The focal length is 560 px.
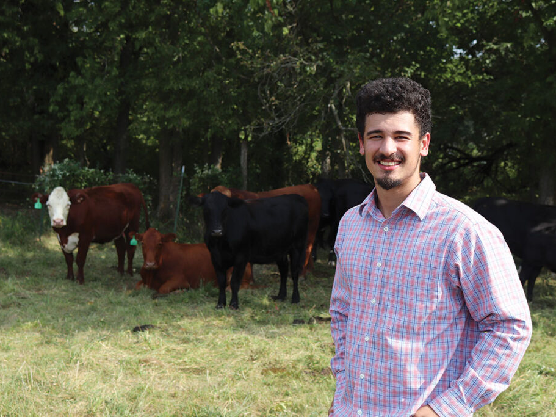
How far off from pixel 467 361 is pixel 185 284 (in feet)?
23.9

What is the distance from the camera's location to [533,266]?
8378 mm

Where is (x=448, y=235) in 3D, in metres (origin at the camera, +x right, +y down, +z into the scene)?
(0.54, 0.09, 1.78)

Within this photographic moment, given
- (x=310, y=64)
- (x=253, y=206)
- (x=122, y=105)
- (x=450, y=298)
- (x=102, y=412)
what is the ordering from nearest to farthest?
1. (x=450, y=298)
2. (x=102, y=412)
3. (x=253, y=206)
4. (x=310, y=64)
5. (x=122, y=105)

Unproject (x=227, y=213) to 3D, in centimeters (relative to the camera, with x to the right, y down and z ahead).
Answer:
(-70, 8, 792)

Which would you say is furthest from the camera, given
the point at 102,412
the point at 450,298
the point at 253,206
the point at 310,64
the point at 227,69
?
the point at 227,69

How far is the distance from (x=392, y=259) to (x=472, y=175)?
14.2 metres

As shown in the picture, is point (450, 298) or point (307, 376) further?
point (307, 376)

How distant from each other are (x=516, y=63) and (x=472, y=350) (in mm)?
10986

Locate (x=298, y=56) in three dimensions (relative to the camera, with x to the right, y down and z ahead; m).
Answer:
(0.40, -2.96, 10.95)

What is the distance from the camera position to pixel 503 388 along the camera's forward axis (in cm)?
170

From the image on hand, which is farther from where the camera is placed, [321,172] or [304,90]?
[321,172]

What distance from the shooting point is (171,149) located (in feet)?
62.5

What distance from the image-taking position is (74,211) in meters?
9.44

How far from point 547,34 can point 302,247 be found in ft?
20.8

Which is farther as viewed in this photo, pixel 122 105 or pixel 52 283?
pixel 122 105

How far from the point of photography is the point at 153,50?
14.9m

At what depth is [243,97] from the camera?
13.4 meters

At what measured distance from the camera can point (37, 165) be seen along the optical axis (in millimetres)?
19301

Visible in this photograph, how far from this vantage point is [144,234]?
887 centimetres

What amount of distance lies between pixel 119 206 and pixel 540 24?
331 inches

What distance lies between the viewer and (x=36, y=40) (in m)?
15.9

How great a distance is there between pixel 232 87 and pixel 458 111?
17.3ft
